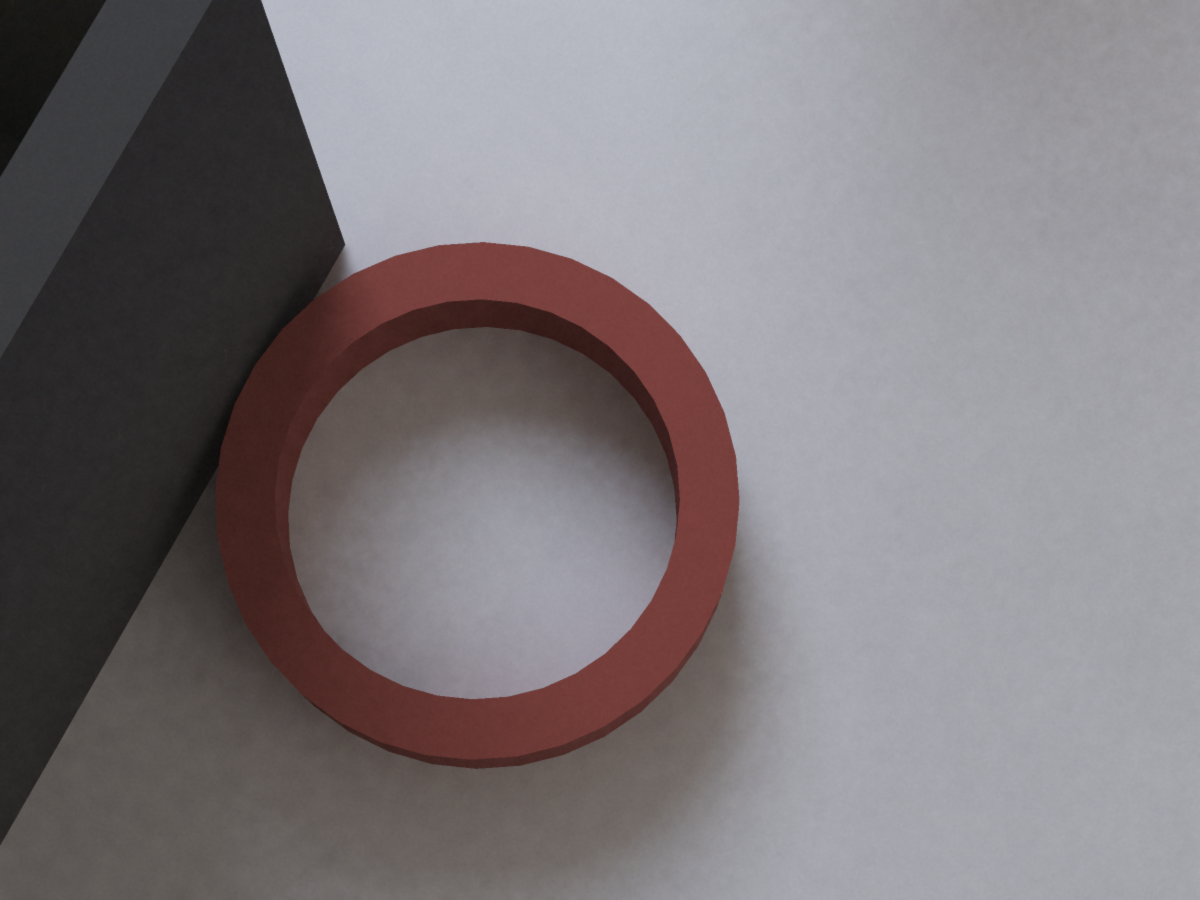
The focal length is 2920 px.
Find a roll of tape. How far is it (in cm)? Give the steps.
Location: (397, 319)
Endpoints: (294, 318), (664, 688)
Size in pixels = sqrt((664 - 294)^2 + (688 - 318)^2) = 523 px
True size: about 9.9 cm
Depth = focal length * true size / size in pixels = 2920 * 9.9 / 523 = 55.3 cm
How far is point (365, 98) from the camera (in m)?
0.586
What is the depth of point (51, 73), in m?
0.498
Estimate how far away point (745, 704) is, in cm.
56.4
